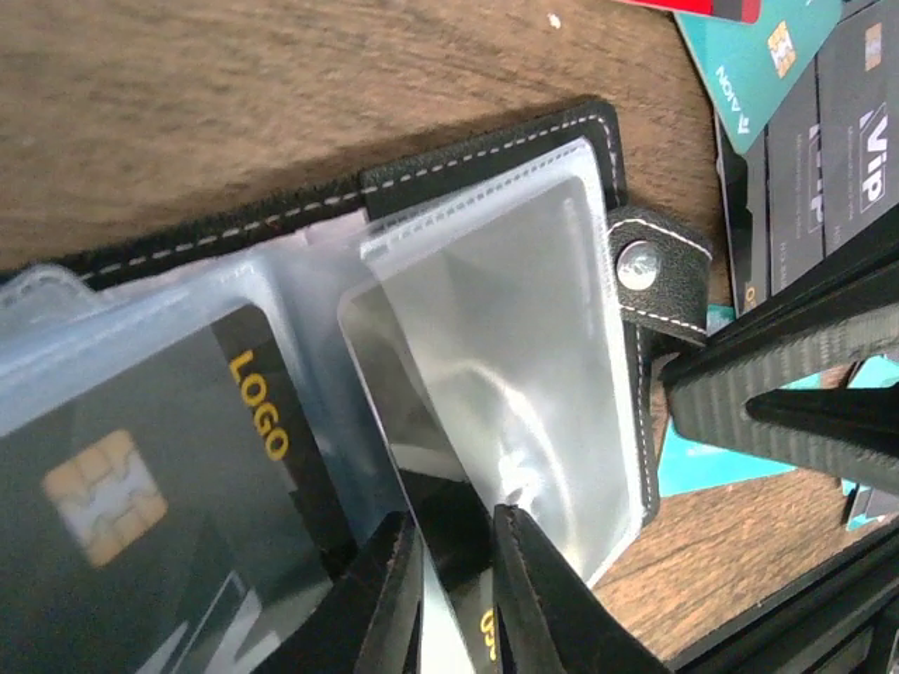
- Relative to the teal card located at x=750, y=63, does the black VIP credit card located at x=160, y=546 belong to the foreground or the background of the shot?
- The foreground.
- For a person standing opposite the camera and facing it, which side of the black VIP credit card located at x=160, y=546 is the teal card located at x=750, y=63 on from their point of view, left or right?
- Left.
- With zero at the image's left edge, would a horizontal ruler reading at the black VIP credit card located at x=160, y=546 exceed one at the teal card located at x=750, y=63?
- No.
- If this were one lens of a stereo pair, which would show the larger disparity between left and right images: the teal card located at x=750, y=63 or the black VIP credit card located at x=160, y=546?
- The black VIP credit card.
